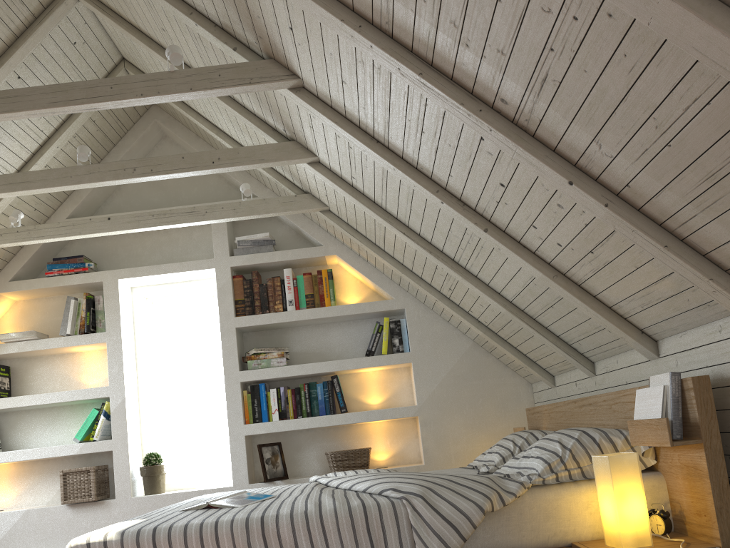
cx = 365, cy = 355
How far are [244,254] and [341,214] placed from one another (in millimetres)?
856

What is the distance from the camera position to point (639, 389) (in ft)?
6.52

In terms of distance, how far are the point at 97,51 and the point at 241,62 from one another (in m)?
1.66

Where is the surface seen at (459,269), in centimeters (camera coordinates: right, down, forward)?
(41, -37, 271)

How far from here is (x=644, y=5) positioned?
3.13ft

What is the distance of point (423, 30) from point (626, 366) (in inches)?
56.6

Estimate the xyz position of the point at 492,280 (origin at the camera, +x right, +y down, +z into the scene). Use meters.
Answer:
(0.53, -0.31, 2.60)

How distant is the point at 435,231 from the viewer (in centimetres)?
256

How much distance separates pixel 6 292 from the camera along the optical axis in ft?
12.7

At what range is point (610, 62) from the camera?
1.15 m

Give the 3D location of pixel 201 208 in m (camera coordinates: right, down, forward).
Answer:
(-0.87, -0.78, 3.35)

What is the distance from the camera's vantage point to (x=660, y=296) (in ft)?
5.84

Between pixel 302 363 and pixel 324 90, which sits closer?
pixel 324 90

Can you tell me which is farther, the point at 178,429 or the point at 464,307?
the point at 178,429

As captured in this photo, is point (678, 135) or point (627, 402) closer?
point (678, 135)

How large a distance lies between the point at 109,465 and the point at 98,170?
1941 mm

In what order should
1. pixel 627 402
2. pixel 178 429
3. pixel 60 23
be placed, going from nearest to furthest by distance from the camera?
pixel 627 402 → pixel 60 23 → pixel 178 429

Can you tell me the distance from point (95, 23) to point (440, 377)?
264 cm

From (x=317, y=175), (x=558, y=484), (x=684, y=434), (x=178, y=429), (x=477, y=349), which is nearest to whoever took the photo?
(x=684, y=434)

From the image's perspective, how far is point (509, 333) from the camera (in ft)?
10.2

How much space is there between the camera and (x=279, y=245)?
408 cm

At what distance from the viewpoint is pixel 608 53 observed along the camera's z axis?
1.14m

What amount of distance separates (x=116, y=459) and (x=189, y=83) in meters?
2.37
